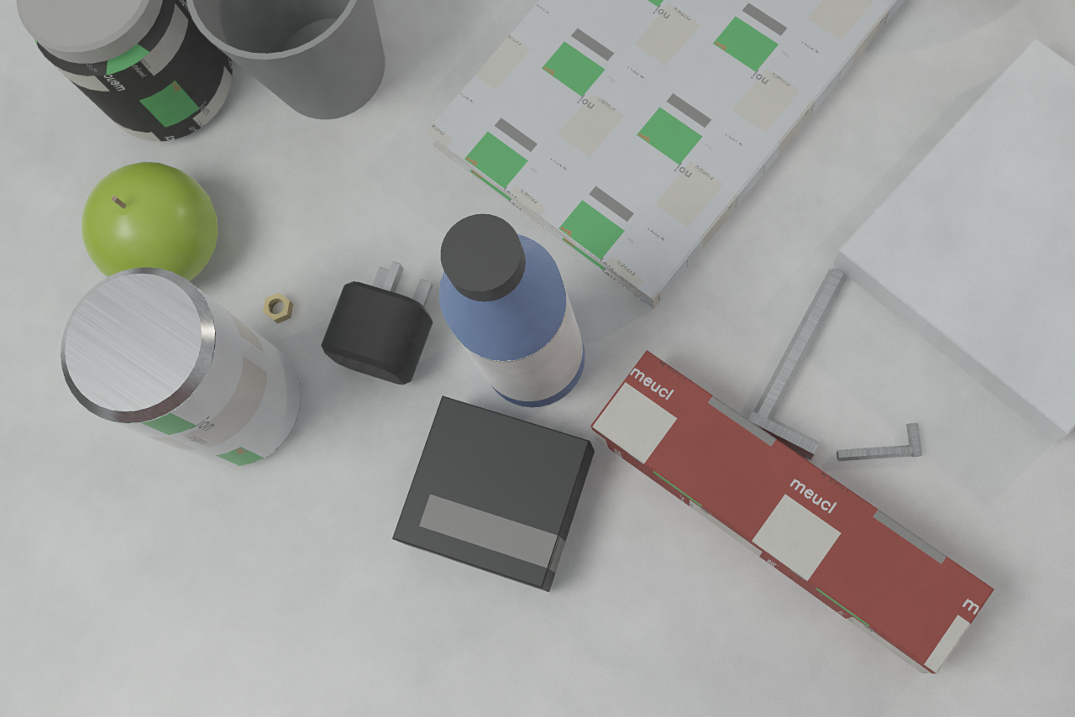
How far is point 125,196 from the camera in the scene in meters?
0.581

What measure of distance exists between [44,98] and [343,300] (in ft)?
0.754

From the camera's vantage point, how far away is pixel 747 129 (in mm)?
597

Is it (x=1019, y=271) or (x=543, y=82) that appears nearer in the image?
(x=1019, y=271)

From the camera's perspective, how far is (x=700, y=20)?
61.4cm

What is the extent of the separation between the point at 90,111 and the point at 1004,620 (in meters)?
0.531

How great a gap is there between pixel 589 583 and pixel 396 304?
15.9 centimetres

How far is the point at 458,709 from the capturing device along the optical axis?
564 millimetres

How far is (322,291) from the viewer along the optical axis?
62.2cm

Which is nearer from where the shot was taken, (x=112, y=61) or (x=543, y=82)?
(x=112, y=61)

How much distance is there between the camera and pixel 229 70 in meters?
0.648

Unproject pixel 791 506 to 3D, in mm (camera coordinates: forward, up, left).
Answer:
(531, -64, -111)

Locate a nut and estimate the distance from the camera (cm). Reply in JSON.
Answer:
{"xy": [272, 302], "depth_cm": 62.0}

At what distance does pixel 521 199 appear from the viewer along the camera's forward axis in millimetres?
603

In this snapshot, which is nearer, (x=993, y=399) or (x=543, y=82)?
(x=993, y=399)

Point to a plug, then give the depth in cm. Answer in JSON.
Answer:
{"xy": [380, 327], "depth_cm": 57.2}

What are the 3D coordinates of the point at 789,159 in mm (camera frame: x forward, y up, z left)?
(609, 99, -126)

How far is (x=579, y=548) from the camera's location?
57.5cm

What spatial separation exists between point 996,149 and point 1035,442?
0.138 metres
